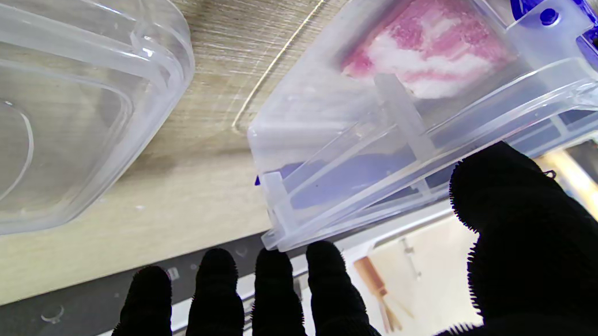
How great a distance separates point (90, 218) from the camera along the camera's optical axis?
20.6 centimetres

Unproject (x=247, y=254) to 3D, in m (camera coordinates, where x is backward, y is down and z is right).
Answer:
(-0.542, 0.150, -0.089)

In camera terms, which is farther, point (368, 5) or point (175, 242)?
point (175, 242)

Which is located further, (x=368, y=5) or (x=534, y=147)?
(x=534, y=147)

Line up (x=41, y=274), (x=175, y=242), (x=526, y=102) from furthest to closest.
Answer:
(x=175, y=242) > (x=41, y=274) > (x=526, y=102)

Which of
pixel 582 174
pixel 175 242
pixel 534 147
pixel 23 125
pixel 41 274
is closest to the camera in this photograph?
pixel 23 125

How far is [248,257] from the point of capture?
0.54 meters

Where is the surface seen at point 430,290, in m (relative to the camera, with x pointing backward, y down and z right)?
(-0.739, 0.289, 0.308)

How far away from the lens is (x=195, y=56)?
0.367ft

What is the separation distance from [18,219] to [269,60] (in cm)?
16.6

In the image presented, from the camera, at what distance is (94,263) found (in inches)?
12.50

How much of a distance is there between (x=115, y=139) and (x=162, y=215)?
0.14 meters

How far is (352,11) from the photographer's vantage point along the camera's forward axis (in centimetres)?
11.5

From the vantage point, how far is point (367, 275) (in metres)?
0.69

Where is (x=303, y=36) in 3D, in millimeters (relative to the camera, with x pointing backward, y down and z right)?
(-124, -51, 1)

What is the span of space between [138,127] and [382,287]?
67.1cm

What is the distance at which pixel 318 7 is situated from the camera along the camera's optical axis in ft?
0.37

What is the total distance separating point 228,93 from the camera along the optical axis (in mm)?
139

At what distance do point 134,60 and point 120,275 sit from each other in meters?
0.40

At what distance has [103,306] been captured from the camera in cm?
38.1

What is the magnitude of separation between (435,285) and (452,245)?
13.9cm

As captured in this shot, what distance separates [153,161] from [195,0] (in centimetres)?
10.2
